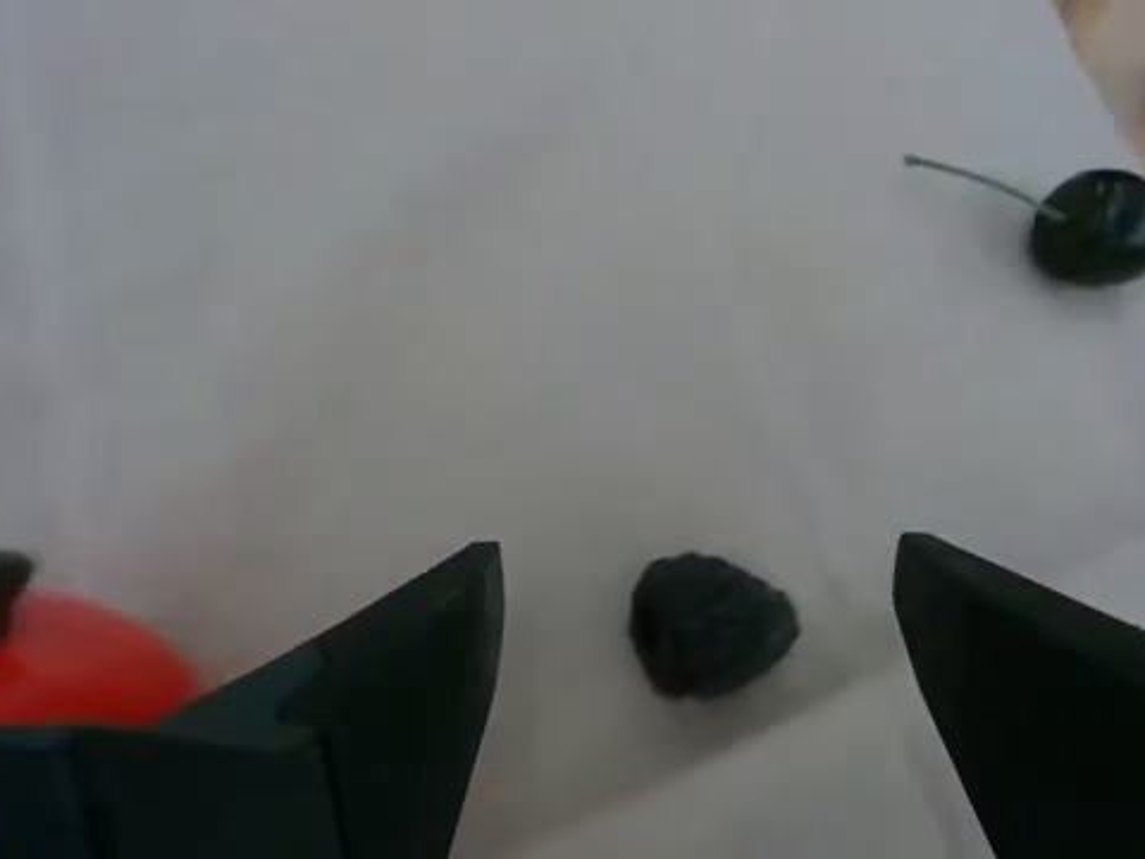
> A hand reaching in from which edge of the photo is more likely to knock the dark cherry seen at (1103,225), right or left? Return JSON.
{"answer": "right"}
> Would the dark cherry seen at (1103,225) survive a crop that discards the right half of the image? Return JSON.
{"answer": "no"}
